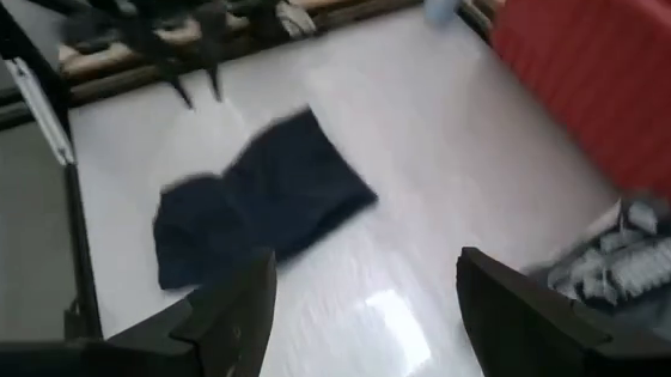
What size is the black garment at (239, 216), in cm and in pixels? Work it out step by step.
True size ≈ 29.2 cm
Edge pixels: (159, 267), (339, 155)
Apparent size = √((339 − 159)² + (267 − 155)²) = 212 px
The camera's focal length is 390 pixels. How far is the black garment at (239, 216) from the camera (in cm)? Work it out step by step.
Distance from the camera = focal length × true size ÷ apparent size = 390 × 29.2 ÷ 212 = 53.7 cm
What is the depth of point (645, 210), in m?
0.408
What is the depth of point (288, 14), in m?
0.697
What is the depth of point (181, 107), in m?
0.646
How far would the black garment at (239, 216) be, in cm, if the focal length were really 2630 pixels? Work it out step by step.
Distance from the camera = focal length × true size ÷ apparent size = 2630 × 29.2 ÷ 212 = 362.2 cm
